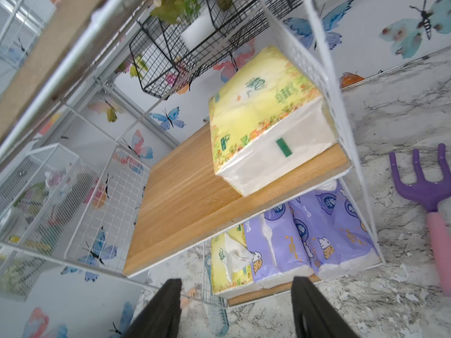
<question>If someone denied that the yellow flower-print tissue pack @ (270, 129) is farther from the camera than the purple pack @ (336, 240), would they be right or wrong? Format: JSON</question>
<answer>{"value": "right"}</answer>
<question>With the camera held level facing north, which way from centre lies the purple pack @ (336, 240), west or east? Format: JSON</question>
<answer>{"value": "east"}</answer>
<question>Using a camera frame where z increases straight out from the lens, is the z value of the purple pack @ (336, 240) larger than that of the yellow flower-print tissue pack @ (270, 129)? Format: JSON</question>
<answer>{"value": "yes"}</answer>
